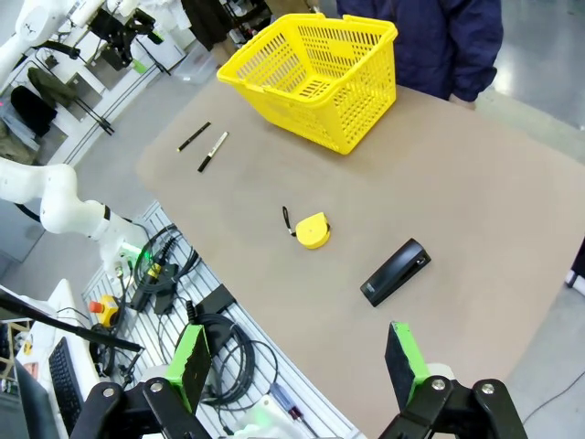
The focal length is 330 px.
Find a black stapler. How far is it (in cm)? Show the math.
Position in the image: (411, 258)
Edge pixels: (366, 296), (422, 248)
Size in the image = √((422 − 366)² + (296 − 248)²) = 74 px
Real size ≈ 11.0 cm
Depth = focal length × real size ÷ size in the image = 330 × 11.0 ÷ 74 = 49.1 cm
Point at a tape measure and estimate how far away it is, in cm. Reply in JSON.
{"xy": [312, 232], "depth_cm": 59.0}
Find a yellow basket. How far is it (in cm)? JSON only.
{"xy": [315, 73], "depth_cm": 82.5}
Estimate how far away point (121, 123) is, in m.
3.543
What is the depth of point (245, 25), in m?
2.804
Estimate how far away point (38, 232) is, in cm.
336.9
